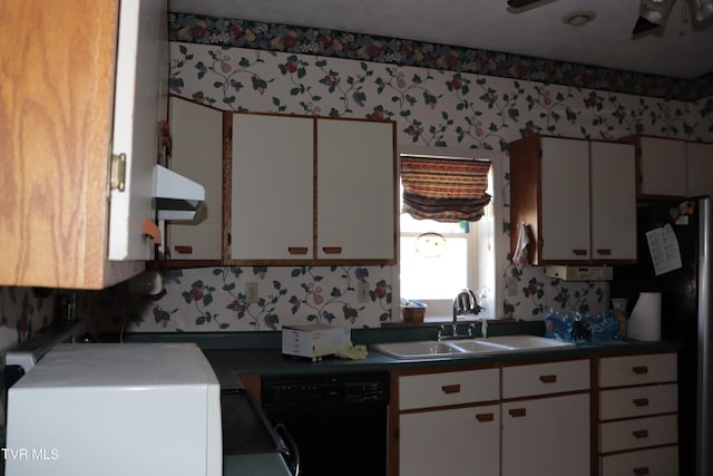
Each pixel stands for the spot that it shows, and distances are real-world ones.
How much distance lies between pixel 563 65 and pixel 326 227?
2.07 meters

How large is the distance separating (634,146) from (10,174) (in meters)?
3.65

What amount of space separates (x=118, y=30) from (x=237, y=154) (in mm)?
2079

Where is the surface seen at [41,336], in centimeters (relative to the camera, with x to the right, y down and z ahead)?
(-85, 26, 155)

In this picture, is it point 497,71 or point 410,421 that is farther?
point 497,71

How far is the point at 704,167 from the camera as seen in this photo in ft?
12.4

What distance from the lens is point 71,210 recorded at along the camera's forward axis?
709mm

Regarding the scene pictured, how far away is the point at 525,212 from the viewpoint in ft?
11.5

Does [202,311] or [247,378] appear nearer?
[247,378]

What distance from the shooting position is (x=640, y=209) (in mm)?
3727

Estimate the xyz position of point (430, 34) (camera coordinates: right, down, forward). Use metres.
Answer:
(0.43, -1.18, 3.35)

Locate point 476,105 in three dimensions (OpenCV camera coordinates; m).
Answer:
(0.75, -0.83, 3.60)

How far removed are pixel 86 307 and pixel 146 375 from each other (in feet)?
5.68

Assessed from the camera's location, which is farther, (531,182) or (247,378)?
(531,182)

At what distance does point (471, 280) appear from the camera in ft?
12.2

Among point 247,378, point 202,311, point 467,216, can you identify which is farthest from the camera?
point 467,216

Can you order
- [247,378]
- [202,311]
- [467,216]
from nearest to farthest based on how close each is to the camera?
[247,378] → [202,311] → [467,216]

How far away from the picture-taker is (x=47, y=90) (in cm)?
71

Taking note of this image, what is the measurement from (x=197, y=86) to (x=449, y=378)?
1.99 metres

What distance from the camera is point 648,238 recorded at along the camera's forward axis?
11.8ft

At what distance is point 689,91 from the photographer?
4.13 metres

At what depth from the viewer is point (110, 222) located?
742 mm

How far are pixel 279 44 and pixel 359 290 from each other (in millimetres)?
1447
